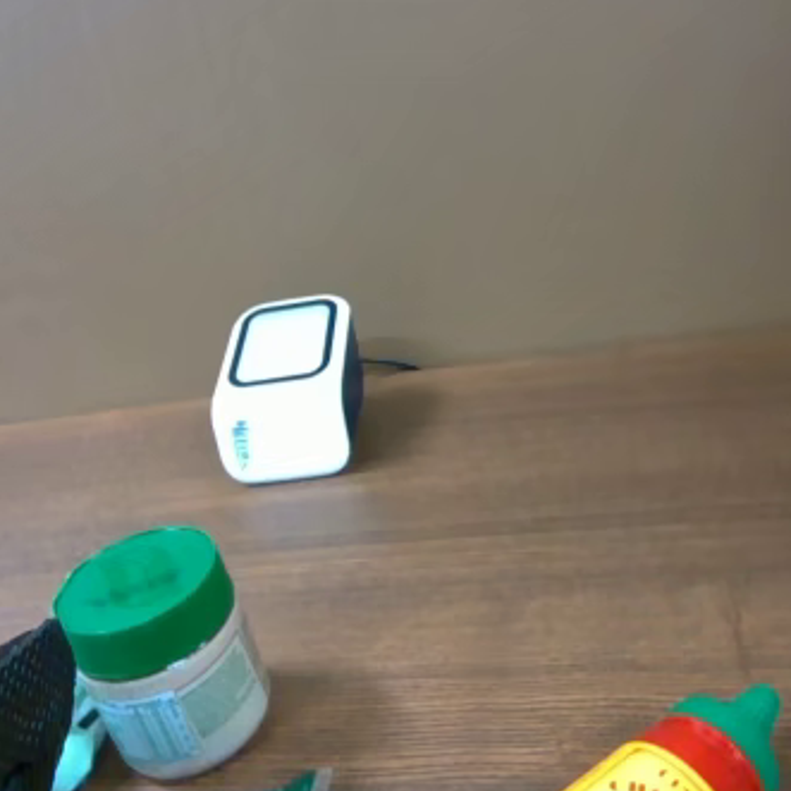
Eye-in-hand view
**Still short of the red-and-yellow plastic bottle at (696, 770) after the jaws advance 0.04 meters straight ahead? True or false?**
true

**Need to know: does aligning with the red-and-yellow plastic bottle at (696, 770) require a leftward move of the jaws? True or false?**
false

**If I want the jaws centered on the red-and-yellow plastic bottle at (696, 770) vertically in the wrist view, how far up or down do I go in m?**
0.126 meters down

